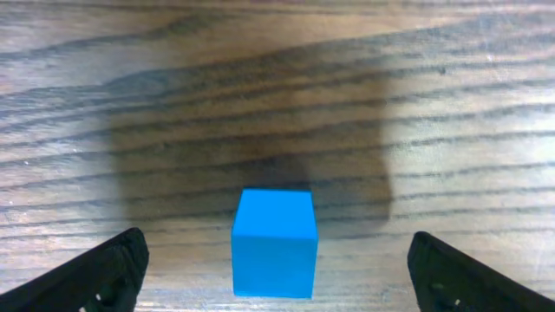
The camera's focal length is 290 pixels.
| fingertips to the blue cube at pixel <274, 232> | 20 millimeters. |
